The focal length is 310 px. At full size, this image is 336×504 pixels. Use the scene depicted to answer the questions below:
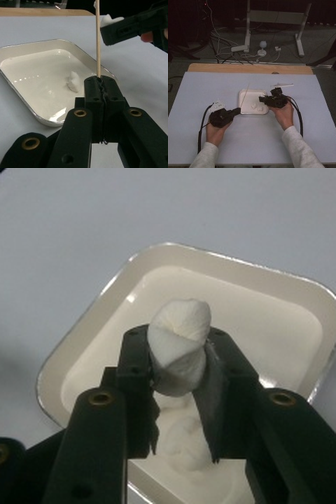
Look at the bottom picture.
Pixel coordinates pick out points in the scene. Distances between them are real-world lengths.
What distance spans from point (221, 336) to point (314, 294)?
0.11 metres

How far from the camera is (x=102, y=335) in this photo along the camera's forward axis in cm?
22.3

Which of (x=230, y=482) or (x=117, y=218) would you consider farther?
(x=117, y=218)

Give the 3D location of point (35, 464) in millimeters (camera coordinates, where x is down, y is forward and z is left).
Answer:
(26, 59, 27)

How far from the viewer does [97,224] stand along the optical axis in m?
0.30

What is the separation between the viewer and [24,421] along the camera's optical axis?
0.20 metres

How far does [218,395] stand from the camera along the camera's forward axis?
0.08 m

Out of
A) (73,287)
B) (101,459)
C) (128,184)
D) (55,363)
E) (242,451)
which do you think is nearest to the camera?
(101,459)

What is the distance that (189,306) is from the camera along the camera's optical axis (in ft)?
0.33

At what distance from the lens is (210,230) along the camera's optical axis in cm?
25.4

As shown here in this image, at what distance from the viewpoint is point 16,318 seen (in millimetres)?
258

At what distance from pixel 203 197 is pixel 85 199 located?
135 mm

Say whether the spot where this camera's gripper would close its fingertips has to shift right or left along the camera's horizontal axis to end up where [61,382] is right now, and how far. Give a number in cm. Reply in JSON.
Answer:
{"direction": "left", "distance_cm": 7.4}

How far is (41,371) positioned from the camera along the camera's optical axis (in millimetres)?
197

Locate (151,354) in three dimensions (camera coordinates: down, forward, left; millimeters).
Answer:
(6, 93, 5)

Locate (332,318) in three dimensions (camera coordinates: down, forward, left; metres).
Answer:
(-0.010, 0.175, -0.090)

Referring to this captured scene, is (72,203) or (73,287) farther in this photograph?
(72,203)

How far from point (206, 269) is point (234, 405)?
0.526ft

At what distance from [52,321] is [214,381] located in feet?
0.64

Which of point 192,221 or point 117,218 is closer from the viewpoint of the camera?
point 192,221

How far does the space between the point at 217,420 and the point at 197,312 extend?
34 mm

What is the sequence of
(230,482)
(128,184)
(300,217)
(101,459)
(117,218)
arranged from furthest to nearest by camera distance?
(128,184) > (117,218) > (300,217) > (230,482) > (101,459)

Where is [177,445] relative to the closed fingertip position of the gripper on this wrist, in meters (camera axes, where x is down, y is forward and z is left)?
(0.054, 0.056, -0.005)

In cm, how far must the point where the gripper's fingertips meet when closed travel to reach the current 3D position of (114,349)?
10.8

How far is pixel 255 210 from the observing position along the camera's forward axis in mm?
253

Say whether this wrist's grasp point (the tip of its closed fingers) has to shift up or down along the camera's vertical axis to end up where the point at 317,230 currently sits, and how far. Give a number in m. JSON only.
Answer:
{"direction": "up", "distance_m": 0.083}

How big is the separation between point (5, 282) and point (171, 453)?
23.5 centimetres
